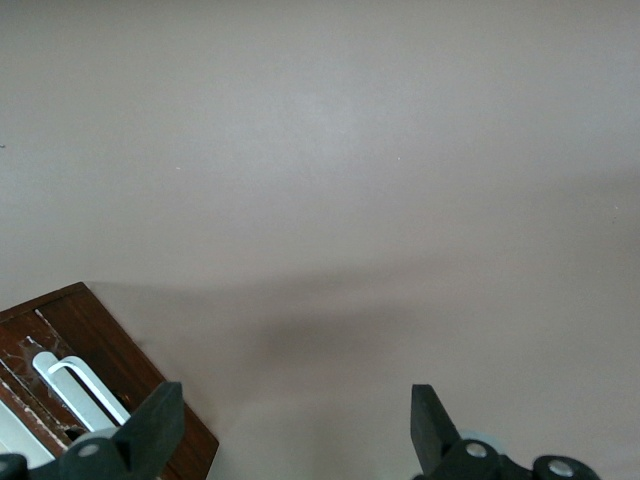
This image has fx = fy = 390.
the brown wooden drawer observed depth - 21.0 in.
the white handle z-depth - 17.8 in.
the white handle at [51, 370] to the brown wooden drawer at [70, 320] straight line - 3.9 in.
